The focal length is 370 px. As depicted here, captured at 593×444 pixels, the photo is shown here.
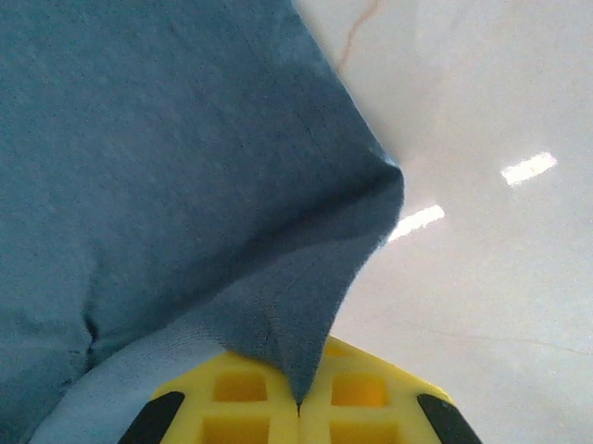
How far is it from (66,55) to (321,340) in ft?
0.401

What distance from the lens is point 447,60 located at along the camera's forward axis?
0.114 metres

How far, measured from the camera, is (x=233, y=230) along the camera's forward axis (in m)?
0.144

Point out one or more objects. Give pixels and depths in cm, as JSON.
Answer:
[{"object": "dark slate-blue t-shirt", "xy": [167, 166], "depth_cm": 13.4}]

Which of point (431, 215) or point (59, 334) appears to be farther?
point (59, 334)

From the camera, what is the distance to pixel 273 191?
0.447 ft

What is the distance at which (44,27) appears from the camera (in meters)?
0.117

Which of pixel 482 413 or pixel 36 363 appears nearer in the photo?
pixel 36 363

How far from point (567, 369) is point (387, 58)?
167mm

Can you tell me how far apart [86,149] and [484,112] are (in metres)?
0.140

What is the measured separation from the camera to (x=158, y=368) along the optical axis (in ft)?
0.470

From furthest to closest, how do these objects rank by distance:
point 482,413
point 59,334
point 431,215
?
point 482,413
point 59,334
point 431,215

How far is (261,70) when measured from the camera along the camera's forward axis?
0.121 metres

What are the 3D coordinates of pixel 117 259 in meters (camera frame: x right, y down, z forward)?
(-0.073, 0.016, 0.150)

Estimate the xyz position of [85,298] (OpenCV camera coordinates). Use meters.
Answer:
(-0.091, 0.033, 0.157)

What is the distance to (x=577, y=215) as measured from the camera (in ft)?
0.434

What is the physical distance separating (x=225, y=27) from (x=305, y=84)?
3.1 cm

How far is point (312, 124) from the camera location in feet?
0.415
